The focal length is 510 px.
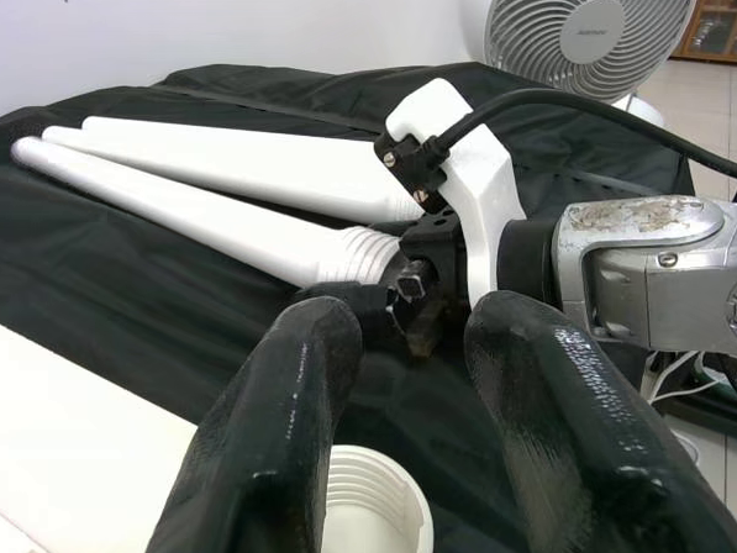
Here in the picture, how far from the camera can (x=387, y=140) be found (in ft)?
0.64

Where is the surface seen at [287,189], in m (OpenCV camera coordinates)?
(-0.054, -0.058, 0.332)

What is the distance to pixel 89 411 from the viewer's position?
0.726ft

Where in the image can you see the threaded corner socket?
(372, 515)

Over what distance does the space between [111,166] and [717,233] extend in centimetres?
39.1

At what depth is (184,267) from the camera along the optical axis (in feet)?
1.01

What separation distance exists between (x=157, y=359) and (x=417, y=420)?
0.14 metres

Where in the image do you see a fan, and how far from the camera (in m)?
(585,33), 0.547 m

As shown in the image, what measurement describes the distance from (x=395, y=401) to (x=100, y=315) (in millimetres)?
177

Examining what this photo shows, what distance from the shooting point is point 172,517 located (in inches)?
2.32

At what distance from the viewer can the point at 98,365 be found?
0.826 feet

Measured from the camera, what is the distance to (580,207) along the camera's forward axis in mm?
198

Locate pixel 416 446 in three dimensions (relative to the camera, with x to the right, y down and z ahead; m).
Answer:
(0.021, 0.072, 0.212)

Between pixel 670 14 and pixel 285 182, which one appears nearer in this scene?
pixel 285 182

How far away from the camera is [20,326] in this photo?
0.909 feet

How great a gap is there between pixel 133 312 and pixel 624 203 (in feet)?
0.84

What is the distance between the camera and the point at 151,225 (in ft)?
1.11

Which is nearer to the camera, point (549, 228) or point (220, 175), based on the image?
point (549, 228)

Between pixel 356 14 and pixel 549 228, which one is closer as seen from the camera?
pixel 549 228
